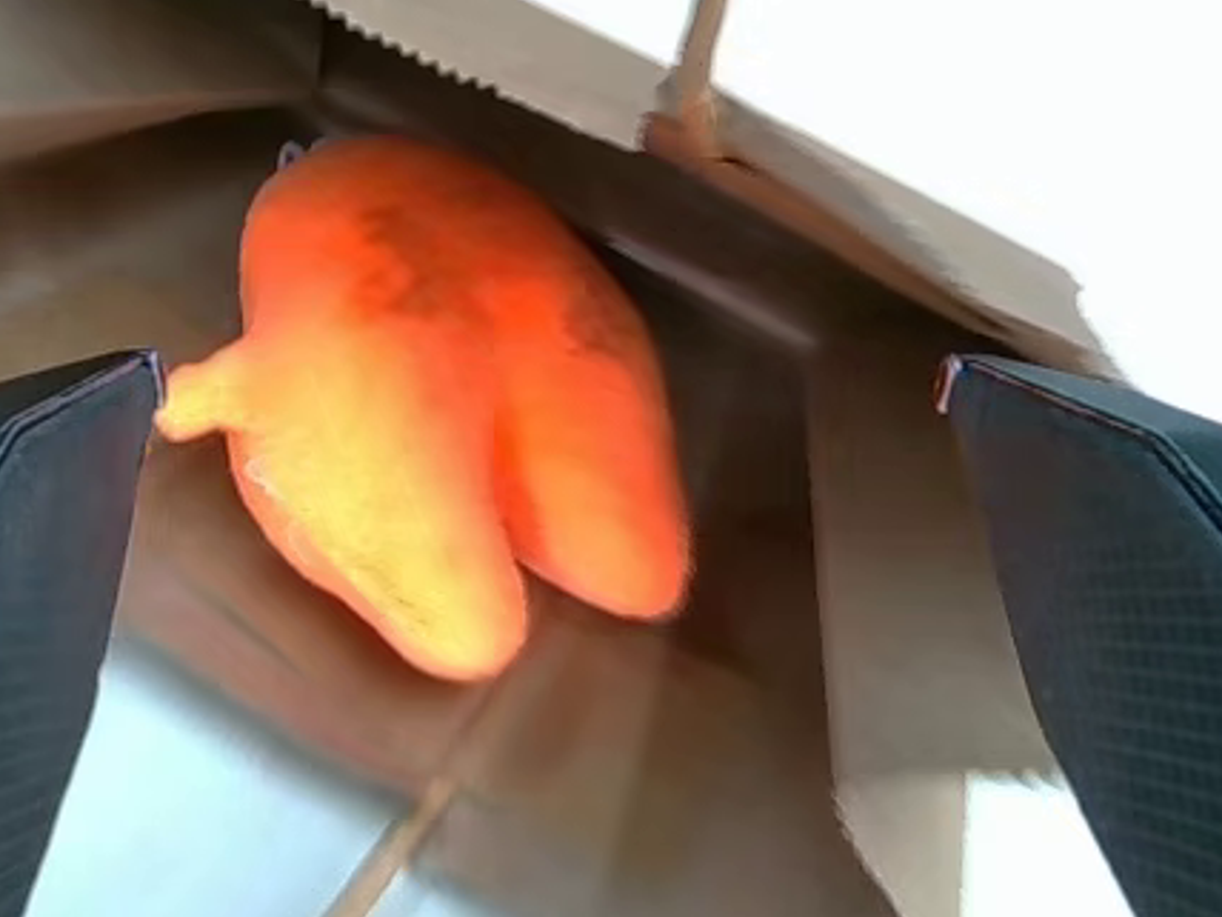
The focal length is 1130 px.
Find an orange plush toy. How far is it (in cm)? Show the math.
Location: (432, 401)
Opposite edges: (248, 214), (650, 616)
Apparent span = √((650 - 248)² + (616 - 214)²) = 569 px
Real span ≈ 10.4 cm
Depth = focal length · real span / apparent span = 1130 · 10.4 / 569 = 20.7 cm
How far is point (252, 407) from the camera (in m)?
0.186
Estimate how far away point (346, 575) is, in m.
0.176
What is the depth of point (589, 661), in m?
0.203
